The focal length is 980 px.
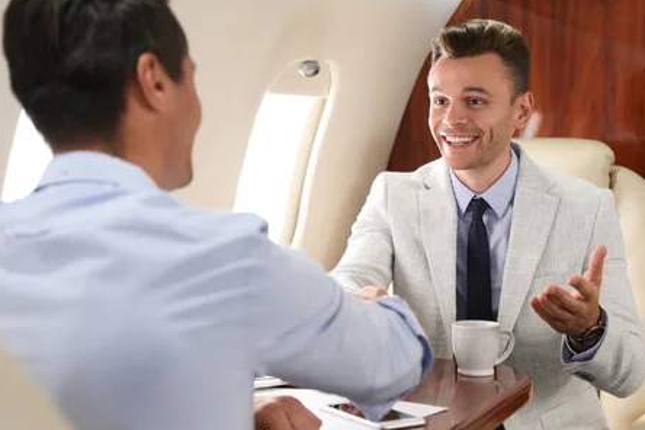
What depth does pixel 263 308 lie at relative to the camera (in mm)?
1135

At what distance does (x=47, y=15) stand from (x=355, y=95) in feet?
7.51

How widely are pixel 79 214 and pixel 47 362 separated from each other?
7.1 inches

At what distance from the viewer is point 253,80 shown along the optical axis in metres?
3.03

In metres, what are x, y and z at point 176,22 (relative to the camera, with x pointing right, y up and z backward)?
(-0.20, 0.26, -1.33)

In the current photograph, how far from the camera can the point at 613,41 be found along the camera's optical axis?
339 cm

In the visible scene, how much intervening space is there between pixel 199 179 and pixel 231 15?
512 millimetres

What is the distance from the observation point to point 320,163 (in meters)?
3.51

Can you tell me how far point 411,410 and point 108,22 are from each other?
800mm

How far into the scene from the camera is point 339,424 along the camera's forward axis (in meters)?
1.55

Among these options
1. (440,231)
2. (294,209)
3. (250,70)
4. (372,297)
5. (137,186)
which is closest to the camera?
(137,186)

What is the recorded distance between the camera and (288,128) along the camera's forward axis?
11.9 feet

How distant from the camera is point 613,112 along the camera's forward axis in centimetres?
340

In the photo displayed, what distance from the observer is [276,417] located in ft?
4.74

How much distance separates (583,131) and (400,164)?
75 centimetres

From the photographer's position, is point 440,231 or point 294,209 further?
point 294,209

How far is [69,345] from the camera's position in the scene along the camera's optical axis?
3.52 feet

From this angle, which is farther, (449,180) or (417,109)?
(417,109)

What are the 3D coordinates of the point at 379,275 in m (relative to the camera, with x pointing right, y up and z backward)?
(0.14, -0.15, -2.44)

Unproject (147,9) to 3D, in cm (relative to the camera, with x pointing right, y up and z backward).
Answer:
(-23, 27, -129)

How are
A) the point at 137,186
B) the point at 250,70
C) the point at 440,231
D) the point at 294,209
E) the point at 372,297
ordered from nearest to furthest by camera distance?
the point at 137,186 < the point at 372,297 < the point at 440,231 < the point at 250,70 < the point at 294,209

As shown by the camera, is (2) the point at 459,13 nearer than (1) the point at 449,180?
No

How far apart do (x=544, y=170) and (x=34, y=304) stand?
5.51 feet
